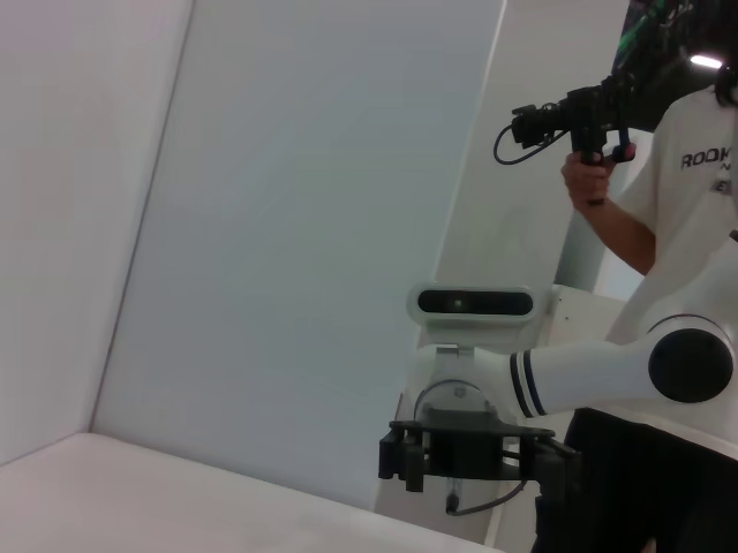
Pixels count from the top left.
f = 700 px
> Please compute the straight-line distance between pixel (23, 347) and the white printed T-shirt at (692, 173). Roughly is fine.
Approximately 101 cm
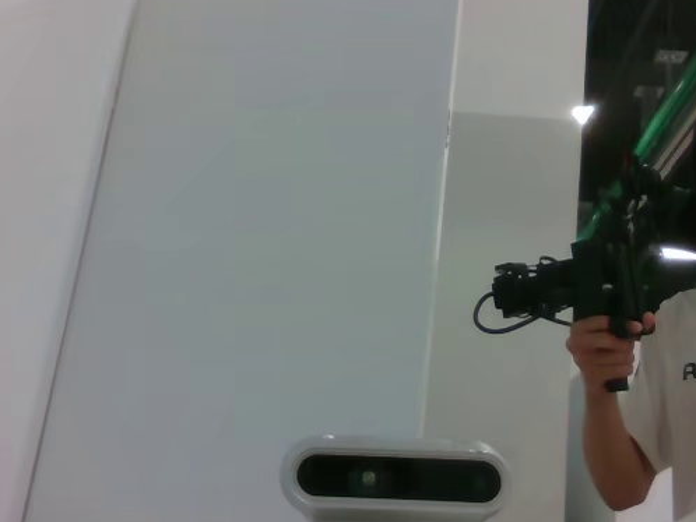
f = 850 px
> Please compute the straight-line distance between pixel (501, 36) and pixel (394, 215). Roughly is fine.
Approximately 153 cm
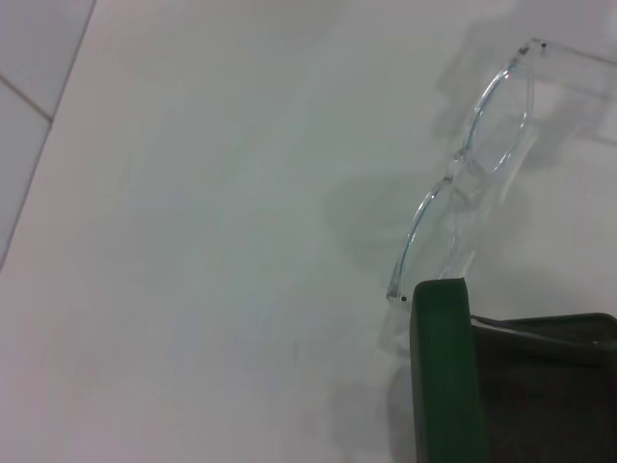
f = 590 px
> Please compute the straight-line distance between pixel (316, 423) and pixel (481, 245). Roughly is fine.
Approximately 12 cm
